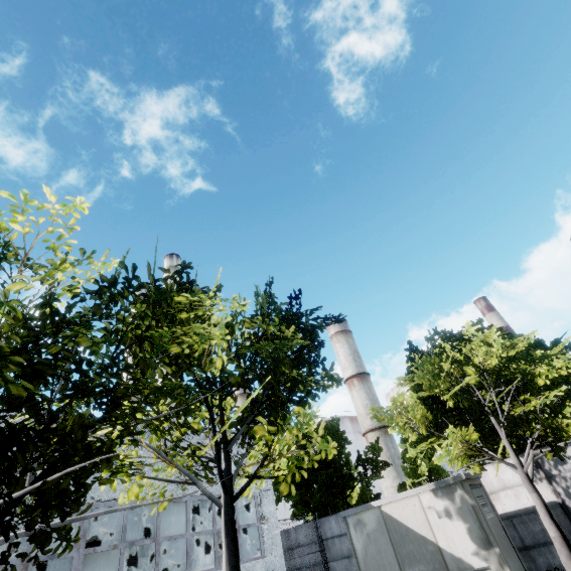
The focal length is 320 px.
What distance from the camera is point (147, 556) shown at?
21123 millimetres

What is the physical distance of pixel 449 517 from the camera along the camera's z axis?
467 inches

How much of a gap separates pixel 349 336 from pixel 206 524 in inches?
2364

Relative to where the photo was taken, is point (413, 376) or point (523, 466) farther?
point (413, 376)

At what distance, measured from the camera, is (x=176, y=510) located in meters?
20.9

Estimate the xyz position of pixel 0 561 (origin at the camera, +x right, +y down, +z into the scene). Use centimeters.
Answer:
(-475, 459, 546)

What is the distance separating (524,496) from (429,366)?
297 inches

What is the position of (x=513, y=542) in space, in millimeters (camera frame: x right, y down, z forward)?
(8113, 9166, 12089)

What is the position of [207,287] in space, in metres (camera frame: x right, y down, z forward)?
(-1.71, 0.05, 7.05)

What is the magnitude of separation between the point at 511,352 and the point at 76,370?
1186 centimetres

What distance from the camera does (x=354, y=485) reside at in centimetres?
2101

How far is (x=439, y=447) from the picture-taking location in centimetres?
1303

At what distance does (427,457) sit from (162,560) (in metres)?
19.0

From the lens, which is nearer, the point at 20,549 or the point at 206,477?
the point at 206,477

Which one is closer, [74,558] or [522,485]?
[74,558]

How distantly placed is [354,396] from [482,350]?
60969 millimetres

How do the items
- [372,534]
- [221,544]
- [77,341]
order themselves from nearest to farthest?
1. [77,341]
2. [372,534]
3. [221,544]

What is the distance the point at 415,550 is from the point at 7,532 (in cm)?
1320

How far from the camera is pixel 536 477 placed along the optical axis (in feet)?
44.5

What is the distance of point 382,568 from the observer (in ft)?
41.5

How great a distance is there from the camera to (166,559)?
20.0 meters

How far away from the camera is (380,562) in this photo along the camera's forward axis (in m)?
12.8

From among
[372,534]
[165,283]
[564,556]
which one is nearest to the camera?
[165,283]
